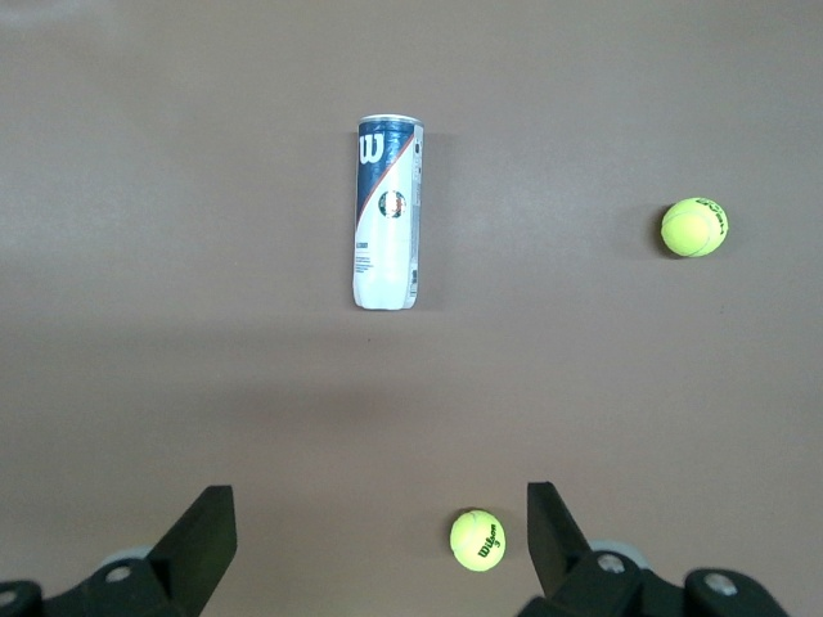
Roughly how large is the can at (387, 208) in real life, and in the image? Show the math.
Actual span ≈ 20.9 cm
Edge pixels: (384, 309), (391, 114)
Apparent span = √((391 - 384)² + (309 - 114)²) = 195 px
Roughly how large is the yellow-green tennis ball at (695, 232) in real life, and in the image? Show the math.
Actual span ≈ 6.4 cm
Edge pixels: (695, 198), (695, 256)
Apparent span = 256 - 198 = 58 px
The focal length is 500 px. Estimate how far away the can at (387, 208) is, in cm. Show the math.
Distance from the camera = focal length × actual span / apparent span = 500 × 20.9 / 195 = 53.6 cm
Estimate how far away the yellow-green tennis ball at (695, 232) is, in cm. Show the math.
Distance from the camera = focal length × actual span / apparent span = 500 × 6.4 / 58 = 55.2 cm
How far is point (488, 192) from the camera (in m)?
0.601
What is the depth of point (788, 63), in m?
0.570
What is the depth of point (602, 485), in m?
0.634
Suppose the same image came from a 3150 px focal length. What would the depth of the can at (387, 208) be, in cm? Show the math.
Distance from the camera = focal length × actual span / apparent span = 3150 × 20.9 / 195 = 337.6 cm
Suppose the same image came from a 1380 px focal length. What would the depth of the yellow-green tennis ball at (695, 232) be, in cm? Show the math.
Distance from the camera = focal length × actual span / apparent span = 1380 × 6.4 / 58 = 152.3 cm
